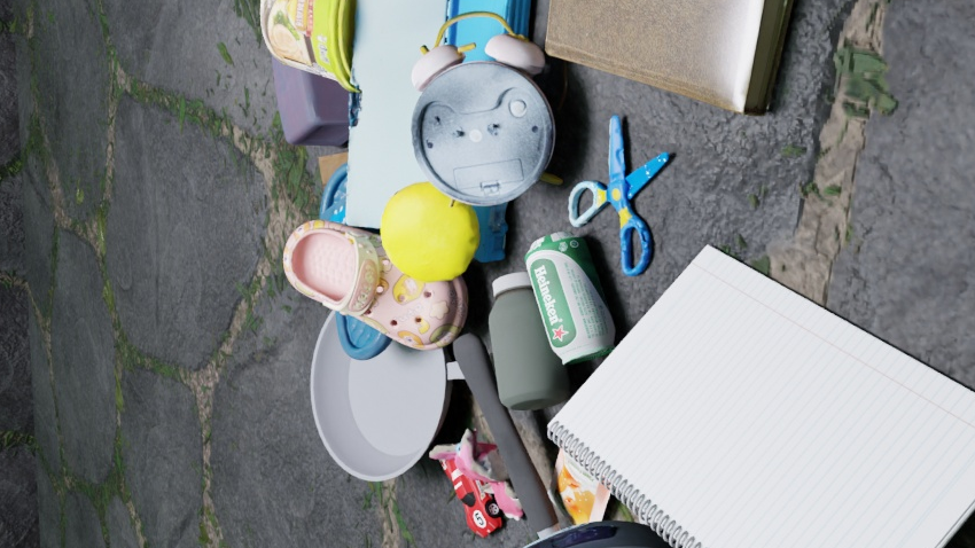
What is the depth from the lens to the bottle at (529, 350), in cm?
88.3
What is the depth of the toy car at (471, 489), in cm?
102.5
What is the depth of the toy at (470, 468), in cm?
97.8
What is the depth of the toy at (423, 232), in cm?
93.5
